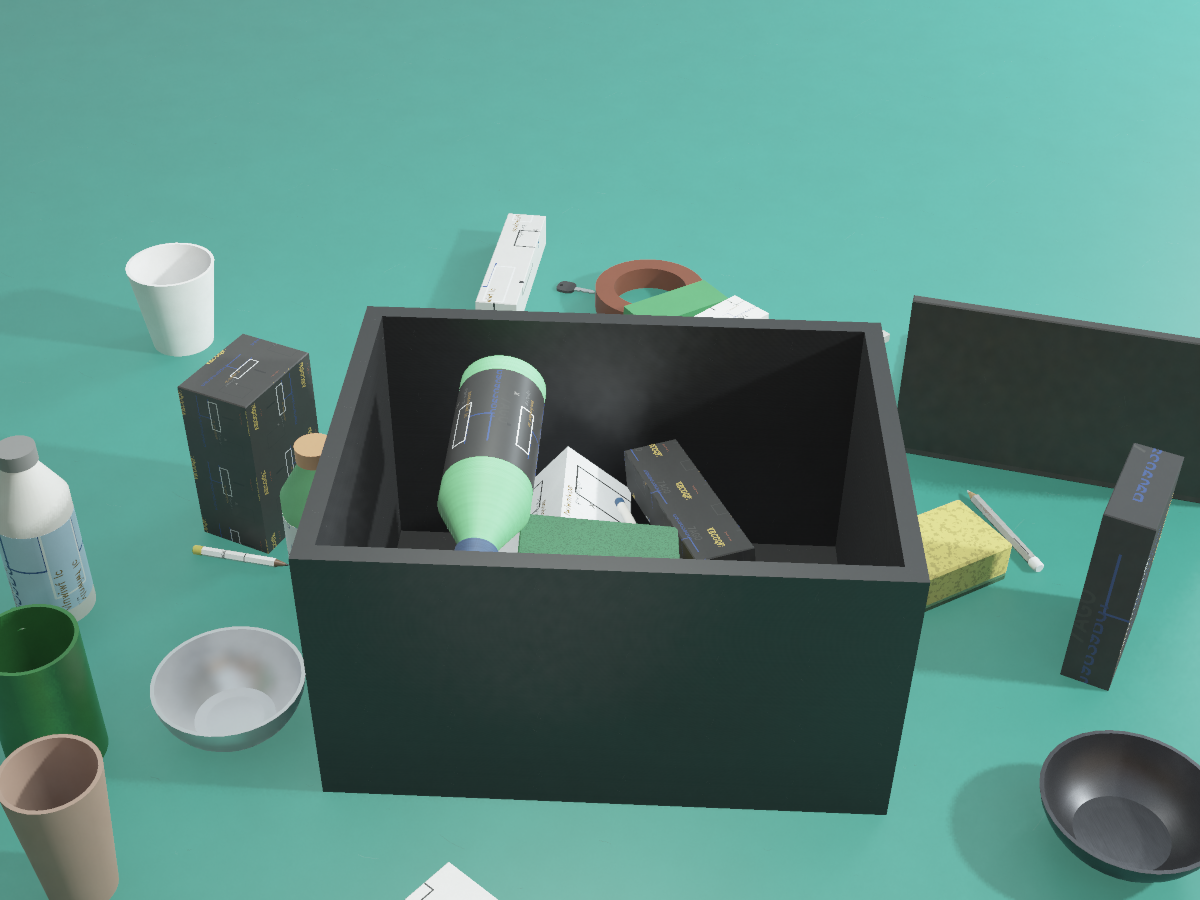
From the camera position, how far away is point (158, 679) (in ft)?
3.691

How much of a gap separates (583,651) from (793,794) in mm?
198

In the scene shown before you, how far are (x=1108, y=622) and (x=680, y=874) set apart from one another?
1.235ft

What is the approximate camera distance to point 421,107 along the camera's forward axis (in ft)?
6.586

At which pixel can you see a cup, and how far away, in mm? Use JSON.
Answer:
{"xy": [178, 305], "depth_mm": 1492}

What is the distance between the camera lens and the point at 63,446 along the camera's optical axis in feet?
4.643

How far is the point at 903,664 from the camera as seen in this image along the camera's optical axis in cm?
99.3

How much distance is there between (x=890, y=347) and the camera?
61.52 inches

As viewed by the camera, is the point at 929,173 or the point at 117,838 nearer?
the point at 117,838

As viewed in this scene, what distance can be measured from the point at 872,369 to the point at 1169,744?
1.164 feet

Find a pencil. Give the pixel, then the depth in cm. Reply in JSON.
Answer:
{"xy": [1006, 532], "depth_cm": 131.8}

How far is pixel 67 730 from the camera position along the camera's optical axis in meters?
1.072

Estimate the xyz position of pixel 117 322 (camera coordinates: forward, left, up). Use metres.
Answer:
(1.585, 0.498, 0.132)

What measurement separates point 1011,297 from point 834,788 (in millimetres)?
752

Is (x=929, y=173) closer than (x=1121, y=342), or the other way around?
(x=1121, y=342)

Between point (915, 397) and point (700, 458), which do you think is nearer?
point (700, 458)

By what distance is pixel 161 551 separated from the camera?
1300mm

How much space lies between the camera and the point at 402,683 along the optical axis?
1024 millimetres

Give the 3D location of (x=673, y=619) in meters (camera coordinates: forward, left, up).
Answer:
(0.978, -0.047, -0.108)
